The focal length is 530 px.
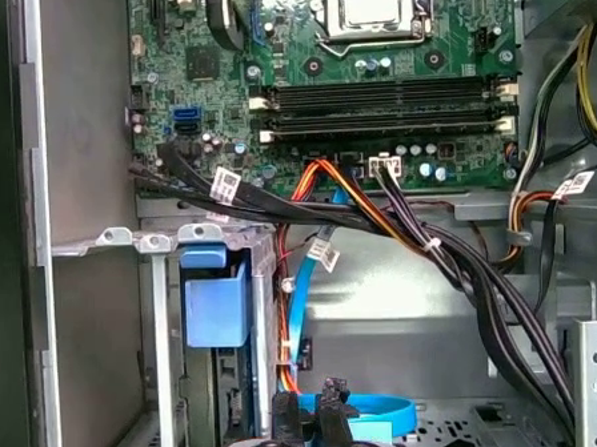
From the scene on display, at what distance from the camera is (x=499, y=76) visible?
317 millimetres

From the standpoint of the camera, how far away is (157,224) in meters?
0.354

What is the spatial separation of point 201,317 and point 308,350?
151 millimetres

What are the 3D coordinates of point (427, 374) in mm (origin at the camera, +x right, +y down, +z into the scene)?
(85, 100, 356)

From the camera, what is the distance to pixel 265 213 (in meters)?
0.279

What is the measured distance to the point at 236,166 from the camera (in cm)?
33.6

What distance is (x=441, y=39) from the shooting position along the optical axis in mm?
326

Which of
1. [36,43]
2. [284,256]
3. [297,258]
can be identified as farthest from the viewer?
[297,258]

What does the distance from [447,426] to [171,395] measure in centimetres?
20.2

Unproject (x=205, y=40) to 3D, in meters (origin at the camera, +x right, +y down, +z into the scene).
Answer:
(-0.060, -0.119, 0.335)

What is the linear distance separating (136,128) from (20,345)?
0.176 meters

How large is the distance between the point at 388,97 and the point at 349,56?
37 millimetres

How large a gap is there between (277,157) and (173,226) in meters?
0.086

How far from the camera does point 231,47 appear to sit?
0.299 metres

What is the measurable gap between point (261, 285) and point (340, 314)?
15.5cm

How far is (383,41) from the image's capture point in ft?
1.072

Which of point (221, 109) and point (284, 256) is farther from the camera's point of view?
point (221, 109)

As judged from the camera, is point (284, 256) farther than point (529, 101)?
No

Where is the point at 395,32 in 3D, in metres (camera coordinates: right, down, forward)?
(0.059, -0.118, 0.323)

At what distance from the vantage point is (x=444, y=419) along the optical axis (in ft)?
1.126

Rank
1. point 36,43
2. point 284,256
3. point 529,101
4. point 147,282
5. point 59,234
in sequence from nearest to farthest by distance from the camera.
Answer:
point 36,43, point 59,234, point 284,256, point 529,101, point 147,282

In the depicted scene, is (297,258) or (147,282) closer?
(297,258)

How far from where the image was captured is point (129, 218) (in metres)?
0.339
